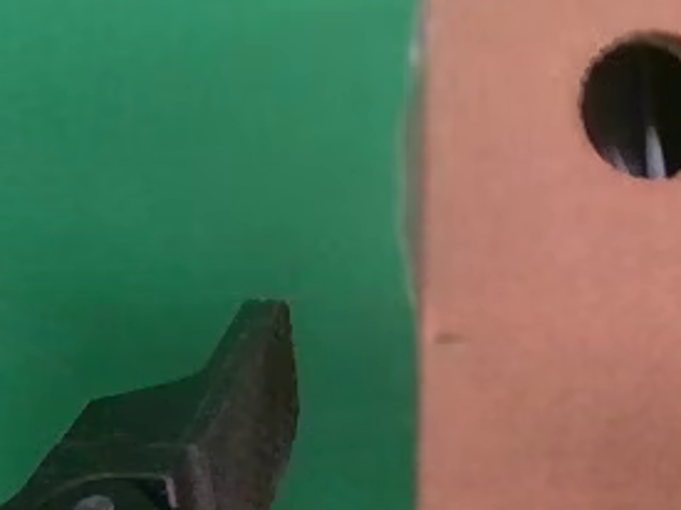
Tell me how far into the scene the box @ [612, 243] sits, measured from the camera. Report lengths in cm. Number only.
14.0
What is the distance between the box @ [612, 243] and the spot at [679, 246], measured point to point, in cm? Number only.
0.9
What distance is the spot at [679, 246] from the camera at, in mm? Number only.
137
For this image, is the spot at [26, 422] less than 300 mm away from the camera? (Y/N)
N.
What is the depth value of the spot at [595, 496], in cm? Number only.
13.9
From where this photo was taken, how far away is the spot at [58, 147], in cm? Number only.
41.8
